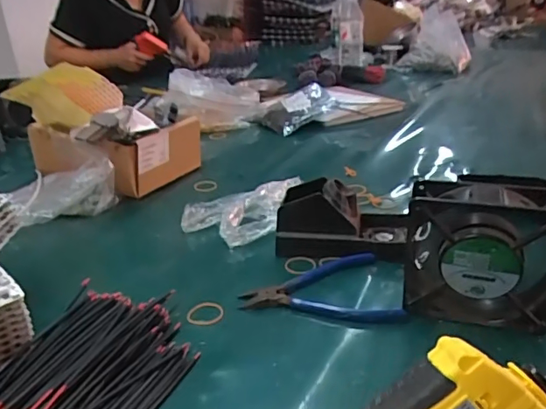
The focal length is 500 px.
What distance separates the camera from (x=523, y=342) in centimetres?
41.7

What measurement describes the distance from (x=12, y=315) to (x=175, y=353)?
0.14 metres

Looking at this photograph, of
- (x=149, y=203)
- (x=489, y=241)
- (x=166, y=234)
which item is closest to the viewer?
(x=489, y=241)

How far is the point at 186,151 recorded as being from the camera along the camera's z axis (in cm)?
80.0

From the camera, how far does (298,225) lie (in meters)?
0.55

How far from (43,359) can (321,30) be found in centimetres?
221.0

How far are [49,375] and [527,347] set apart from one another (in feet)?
1.25

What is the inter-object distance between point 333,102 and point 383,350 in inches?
29.42

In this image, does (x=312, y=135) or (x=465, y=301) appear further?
(x=312, y=135)

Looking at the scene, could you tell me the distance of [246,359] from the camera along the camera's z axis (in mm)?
412

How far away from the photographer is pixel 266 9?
2.59m

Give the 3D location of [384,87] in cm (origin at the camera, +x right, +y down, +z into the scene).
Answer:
(30.0, -31.4, 134.7)

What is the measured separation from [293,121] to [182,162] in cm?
30.9

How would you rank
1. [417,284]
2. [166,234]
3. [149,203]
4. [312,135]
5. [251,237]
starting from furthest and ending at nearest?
[312,135] > [149,203] > [166,234] > [251,237] > [417,284]

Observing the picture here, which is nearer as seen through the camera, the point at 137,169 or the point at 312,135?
the point at 137,169

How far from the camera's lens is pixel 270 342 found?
434 millimetres

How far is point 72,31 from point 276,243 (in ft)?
5.12

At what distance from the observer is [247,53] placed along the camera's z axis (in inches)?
73.11

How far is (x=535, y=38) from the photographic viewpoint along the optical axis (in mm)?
2252

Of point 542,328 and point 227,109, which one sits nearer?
point 542,328

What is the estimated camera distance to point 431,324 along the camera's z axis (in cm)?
44.2

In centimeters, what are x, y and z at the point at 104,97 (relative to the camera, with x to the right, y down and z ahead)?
(-23.8, -15.1, 70.8)

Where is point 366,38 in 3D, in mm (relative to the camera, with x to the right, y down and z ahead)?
(280, -498, 1506)
